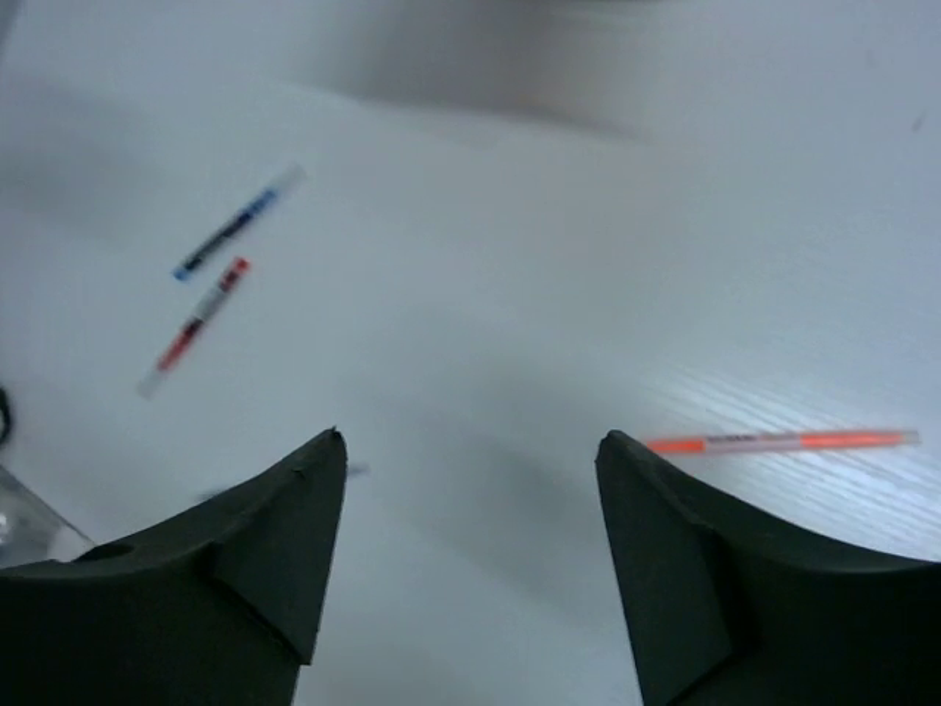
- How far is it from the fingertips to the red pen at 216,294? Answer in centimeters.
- ~38.2 centimeters.
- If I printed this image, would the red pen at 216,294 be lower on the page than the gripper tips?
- No.
